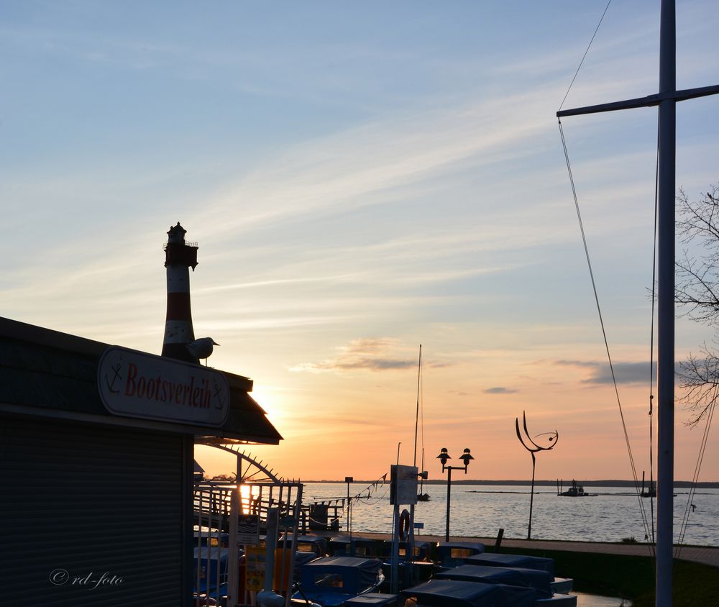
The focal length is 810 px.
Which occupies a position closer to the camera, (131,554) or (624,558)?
(131,554)

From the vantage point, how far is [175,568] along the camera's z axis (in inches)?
516

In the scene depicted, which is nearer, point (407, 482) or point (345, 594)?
point (345, 594)

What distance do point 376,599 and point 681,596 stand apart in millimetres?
11059

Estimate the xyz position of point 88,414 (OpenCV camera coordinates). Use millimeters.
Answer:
(-3505, 1434, 10508)

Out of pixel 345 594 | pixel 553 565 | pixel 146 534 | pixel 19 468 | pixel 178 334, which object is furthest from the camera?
pixel 178 334

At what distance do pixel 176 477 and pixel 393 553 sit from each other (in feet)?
41.2

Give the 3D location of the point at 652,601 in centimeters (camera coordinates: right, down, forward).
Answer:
(888, 903, 2466)

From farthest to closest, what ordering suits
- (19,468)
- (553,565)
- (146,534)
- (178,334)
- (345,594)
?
1. (178,334)
2. (553,565)
3. (345,594)
4. (146,534)
5. (19,468)

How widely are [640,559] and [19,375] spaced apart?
29974 millimetres

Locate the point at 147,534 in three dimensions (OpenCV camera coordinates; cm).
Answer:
(-327, 355, 1254)

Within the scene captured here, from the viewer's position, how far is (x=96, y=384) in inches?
426

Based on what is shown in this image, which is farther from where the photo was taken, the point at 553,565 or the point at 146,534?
the point at 553,565

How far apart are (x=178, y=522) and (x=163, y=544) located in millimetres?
477

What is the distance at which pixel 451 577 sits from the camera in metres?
18.7

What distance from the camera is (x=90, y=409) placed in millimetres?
10516

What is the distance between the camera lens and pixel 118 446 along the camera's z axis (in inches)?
474

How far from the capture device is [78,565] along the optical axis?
36.3 feet

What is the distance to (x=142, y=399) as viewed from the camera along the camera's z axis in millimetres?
11547

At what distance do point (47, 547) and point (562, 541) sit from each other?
37.3 metres

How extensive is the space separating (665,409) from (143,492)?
7.93 metres

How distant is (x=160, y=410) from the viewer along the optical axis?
11938mm

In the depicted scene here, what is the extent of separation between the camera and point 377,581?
22.2 m
